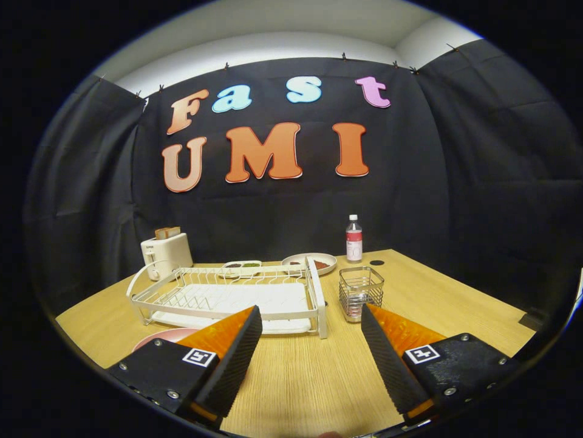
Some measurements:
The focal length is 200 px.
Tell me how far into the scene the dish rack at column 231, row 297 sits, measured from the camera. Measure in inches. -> Somewhere near 17.3 inches.
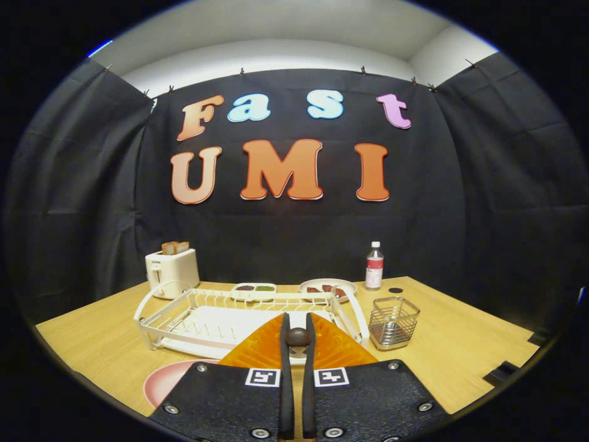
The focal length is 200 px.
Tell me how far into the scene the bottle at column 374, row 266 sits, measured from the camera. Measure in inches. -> Somewhere near 26.2 inches.
